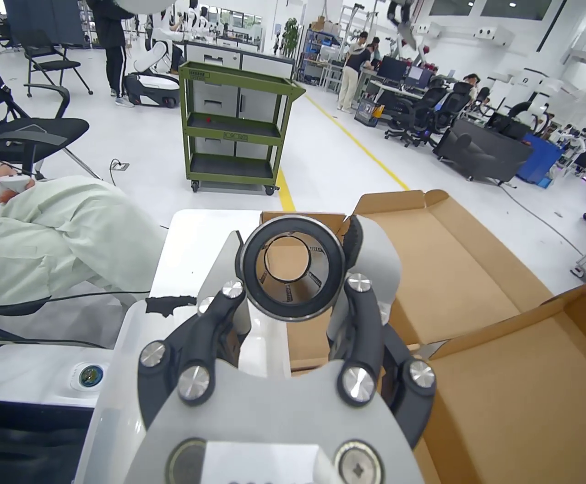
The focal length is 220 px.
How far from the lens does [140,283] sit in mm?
598

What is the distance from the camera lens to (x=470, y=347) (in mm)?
283

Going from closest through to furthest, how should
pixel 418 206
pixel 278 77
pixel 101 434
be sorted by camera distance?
1. pixel 101 434
2. pixel 418 206
3. pixel 278 77

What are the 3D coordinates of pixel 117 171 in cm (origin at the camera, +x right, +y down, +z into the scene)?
(-126.7, -46.5, 159.2)

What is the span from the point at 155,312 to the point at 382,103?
4589mm

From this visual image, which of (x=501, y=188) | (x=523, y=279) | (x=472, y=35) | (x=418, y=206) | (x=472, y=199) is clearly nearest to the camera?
(x=523, y=279)

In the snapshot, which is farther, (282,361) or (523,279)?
(523,279)

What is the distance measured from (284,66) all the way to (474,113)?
10.678ft

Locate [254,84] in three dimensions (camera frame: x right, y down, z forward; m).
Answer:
(-0.182, -0.827, 1.186)

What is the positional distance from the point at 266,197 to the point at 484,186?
314.4cm

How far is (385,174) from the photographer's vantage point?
8.058 feet

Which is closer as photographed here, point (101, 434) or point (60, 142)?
point (101, 434)

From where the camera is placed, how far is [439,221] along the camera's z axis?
1.652 feet

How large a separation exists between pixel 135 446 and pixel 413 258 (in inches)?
20.30

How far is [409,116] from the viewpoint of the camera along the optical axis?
11.085 ft

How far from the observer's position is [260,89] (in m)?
1.203

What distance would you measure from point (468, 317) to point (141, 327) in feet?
1.633

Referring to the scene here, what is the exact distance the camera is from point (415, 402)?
0.204 ft

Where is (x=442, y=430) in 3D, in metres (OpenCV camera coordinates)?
(0.200, 0.251, 0.257)

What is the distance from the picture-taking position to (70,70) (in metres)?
3.276

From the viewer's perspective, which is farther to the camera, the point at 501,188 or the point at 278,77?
the point at 501,188

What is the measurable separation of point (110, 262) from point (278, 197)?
128.5cm

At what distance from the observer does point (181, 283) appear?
41.1 centimetres
